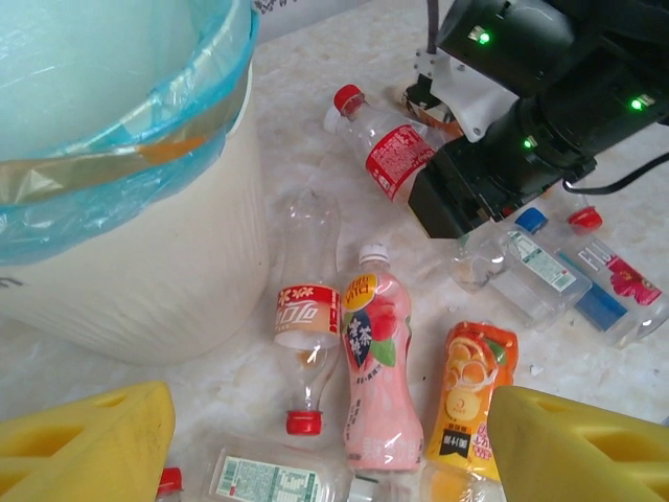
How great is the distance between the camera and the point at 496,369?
34.7 centimetres

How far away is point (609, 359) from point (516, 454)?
418 millimetres

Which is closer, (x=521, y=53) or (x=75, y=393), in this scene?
(x=521, y=53)

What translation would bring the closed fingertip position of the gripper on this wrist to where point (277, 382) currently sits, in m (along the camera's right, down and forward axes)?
(-0.049, 0.090, 0.305)

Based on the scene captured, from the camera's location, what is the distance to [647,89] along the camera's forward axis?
0.19 meters

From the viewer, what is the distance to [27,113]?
0.33 metres

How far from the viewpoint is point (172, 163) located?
175mm

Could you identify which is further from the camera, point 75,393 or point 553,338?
point 553,338

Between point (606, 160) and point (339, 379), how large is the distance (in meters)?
0.46

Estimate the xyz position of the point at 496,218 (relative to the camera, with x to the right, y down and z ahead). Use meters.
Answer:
(0.119, -0.026, 0.289)

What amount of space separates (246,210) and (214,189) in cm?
6.0

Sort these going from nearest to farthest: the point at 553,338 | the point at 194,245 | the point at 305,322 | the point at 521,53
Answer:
the point at 521,53 < the point at 194,245 < the point at 305,322 < the point at 553,338

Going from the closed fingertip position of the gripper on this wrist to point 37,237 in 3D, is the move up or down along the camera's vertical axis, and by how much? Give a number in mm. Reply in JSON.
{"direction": "up", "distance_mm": 40}

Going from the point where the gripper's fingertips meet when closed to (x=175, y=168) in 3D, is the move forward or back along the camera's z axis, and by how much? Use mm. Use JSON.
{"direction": "forward", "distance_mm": 83}

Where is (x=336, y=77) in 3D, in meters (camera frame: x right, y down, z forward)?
(0.013, -0.264, 0.613)

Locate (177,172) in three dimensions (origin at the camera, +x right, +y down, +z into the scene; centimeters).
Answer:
(-6.6, -3.6, 17.9)

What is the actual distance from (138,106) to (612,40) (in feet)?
0.70

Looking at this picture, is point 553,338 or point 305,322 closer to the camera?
point 305,322

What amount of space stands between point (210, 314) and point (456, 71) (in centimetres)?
26.2

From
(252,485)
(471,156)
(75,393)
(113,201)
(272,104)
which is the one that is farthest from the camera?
(272,104)

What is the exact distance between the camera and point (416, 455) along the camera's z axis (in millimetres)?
322

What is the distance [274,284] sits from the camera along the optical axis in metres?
0.44

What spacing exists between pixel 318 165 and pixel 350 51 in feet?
0.78

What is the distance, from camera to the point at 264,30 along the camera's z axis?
2.140ft

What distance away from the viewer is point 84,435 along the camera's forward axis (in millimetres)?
67

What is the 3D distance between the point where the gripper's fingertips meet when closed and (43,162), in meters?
0.13

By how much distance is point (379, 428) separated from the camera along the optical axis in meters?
0.32
